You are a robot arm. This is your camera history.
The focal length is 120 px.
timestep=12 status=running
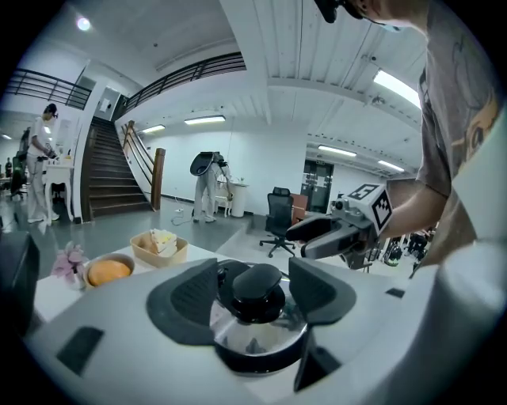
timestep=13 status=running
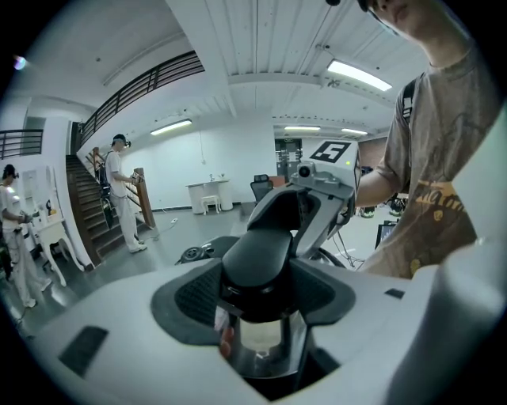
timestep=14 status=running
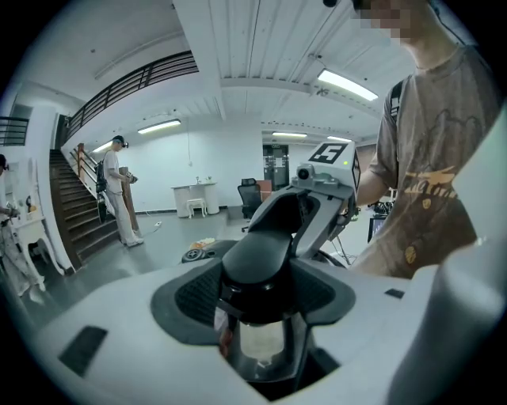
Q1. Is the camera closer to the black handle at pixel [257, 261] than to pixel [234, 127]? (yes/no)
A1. Yes

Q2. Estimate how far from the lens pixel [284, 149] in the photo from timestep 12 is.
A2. Around 2.78m.

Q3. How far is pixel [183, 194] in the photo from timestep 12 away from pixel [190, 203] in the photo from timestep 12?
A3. Close to 0.50m.

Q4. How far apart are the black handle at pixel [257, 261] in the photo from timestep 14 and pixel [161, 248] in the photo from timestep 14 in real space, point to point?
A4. My estimate is 1.94m.

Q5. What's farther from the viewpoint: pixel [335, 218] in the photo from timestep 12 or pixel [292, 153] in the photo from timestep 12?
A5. Pixel [292, 153] in the photo from timestep 12 is further away.

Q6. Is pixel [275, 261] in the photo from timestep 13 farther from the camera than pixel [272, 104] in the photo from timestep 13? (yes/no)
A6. No

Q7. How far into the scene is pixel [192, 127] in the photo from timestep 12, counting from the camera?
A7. Roughly 3.18m from the viewpoint.

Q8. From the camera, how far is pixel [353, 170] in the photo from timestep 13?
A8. Approximately 0.12m.

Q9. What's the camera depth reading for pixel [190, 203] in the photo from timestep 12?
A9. Somewhere near 3.25m.

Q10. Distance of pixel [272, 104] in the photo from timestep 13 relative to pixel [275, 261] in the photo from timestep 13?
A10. About 3.55m, straight-line.

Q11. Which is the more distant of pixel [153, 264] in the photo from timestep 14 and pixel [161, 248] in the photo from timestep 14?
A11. Pixel [161, 248] in the photo from timestep 14 is more distant.

